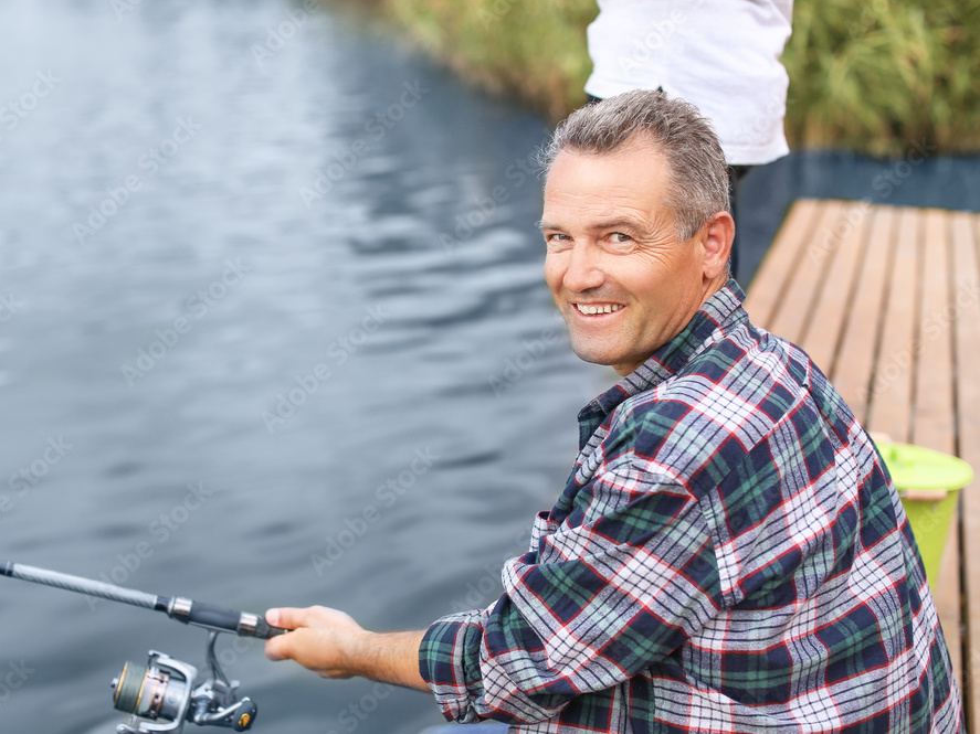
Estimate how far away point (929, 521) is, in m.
2.293
